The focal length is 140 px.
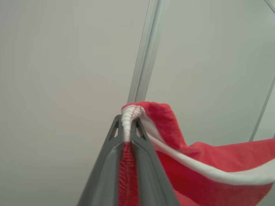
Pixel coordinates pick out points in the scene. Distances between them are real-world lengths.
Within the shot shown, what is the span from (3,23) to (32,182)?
387 millimetres

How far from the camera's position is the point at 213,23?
535mm

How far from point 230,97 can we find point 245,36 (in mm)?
283

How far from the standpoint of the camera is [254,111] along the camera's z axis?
35.52 inches

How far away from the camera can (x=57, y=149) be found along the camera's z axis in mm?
369

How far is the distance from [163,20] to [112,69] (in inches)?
8.76

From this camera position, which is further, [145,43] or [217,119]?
[217,119]

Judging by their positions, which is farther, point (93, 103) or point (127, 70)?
point (127, 70)

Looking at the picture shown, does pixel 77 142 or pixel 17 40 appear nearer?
pixel 17 40

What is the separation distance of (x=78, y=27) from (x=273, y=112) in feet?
3.694

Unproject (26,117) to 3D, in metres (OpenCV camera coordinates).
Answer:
(-0.261, 0.034, 0.311)

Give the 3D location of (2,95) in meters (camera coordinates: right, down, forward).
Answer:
(-0.287, -0.018, 0.276)

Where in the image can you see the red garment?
(203, 171)

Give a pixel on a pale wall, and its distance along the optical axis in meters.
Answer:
(32, 72), 0.297 meters

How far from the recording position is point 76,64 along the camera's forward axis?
13.63 inches

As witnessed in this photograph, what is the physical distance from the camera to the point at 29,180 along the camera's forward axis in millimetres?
345

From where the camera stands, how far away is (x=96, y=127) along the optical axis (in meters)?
0.419

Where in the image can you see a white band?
[233, 177]

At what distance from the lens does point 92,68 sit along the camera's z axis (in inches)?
14.58

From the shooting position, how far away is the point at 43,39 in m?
0.294
